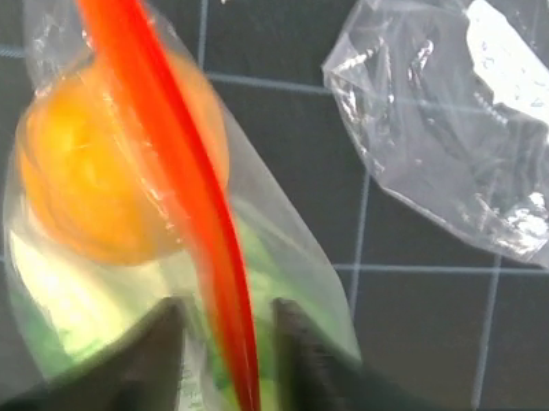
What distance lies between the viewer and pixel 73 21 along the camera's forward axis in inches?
10.59

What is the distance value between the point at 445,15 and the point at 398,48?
34 mm

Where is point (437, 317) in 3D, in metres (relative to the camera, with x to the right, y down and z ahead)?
(0.109, 0.076, 0.366)

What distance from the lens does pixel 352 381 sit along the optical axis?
0.085m

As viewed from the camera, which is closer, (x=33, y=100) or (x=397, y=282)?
(x=33, y=100)

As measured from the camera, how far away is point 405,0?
1.023 feet

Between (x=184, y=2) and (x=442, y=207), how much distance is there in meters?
0.190

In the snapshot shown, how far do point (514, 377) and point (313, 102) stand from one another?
9.94 inches

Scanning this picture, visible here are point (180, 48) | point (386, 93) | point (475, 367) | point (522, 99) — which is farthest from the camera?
point (475, 367)

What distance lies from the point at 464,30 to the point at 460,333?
0.197 meters

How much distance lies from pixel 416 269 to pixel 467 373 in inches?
3.61

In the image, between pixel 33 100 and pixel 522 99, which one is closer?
pixel 33 100

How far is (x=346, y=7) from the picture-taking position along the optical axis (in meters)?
0.316

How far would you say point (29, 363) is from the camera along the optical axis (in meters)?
0.280

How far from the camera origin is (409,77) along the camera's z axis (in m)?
0.321

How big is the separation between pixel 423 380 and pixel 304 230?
0.142 m

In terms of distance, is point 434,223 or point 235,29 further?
point 434,223

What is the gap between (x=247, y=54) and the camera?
11.84 inches

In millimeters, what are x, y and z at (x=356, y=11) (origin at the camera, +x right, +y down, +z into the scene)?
(45, -107, 309)

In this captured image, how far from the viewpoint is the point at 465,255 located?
1.206ft

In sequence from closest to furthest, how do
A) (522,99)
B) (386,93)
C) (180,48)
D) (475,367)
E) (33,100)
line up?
(33,100) < (180,48) < (386,93) < (522,99) < (475,367)

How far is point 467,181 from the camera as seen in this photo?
1.111ft

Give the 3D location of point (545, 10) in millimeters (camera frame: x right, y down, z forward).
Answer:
(160, -115, 337)
